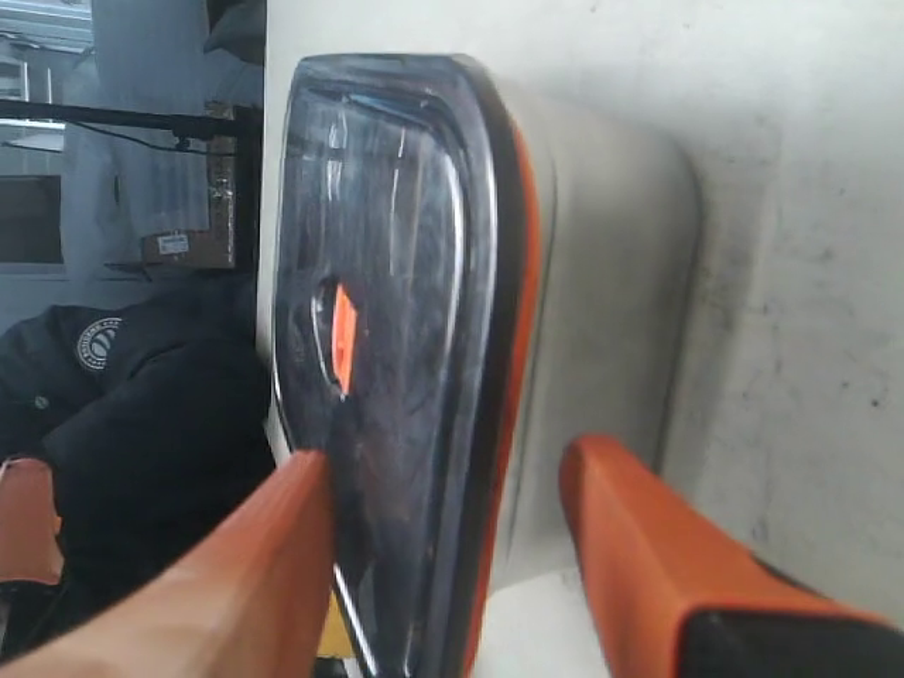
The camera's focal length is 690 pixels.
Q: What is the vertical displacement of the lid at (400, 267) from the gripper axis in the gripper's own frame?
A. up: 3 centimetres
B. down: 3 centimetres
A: A
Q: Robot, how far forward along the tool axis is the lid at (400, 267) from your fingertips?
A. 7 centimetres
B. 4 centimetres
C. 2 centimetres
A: B
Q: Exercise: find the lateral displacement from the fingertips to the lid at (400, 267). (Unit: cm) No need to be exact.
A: left: 1 centimetre
